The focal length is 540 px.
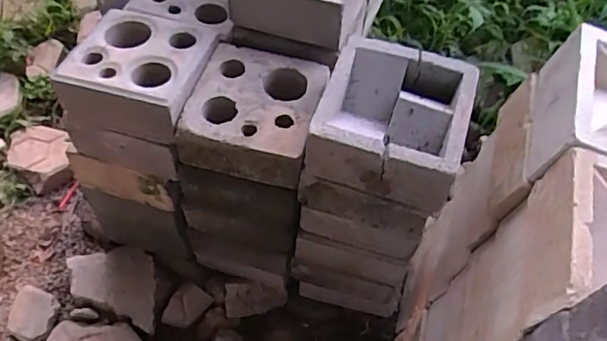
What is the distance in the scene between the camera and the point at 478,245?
81.9 cm

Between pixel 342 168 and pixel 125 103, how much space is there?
13.46 inches

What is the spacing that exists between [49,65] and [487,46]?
129.5 cm

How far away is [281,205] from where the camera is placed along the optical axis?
34.83 inches

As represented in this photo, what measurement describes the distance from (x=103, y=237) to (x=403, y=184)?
0.76 meters

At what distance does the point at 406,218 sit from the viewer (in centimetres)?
79.1

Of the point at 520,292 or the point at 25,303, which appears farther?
the point at 25,303

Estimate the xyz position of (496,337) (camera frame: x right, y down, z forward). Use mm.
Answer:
(231, 200, 642)

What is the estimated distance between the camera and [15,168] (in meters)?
1.29

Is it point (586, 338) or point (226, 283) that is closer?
point (586, 338)

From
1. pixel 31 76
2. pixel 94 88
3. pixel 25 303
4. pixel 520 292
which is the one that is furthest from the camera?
pixel 31 76

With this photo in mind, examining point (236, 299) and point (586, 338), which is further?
point (236, 299)

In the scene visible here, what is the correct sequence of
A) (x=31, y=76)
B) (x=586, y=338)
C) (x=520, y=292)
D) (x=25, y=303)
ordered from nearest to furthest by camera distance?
1. (x=586, y=338)
2. (x=520, y=292)
3. (x=25, y=303)
4. (x=31, y=76)

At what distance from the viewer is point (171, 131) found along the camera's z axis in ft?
2.69

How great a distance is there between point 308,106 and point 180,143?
208 millimetres

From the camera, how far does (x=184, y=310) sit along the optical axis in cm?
112.9

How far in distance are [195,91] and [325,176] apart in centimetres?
25.6

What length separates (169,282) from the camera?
1160mm

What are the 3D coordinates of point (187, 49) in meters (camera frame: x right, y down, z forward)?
(-0.189, -0.197, 0.876)

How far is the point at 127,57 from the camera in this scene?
844mm

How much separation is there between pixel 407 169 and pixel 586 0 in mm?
1284

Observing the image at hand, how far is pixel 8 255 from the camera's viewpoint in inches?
46.94

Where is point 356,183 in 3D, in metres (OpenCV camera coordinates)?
(0.075, 0.019, 0.763)
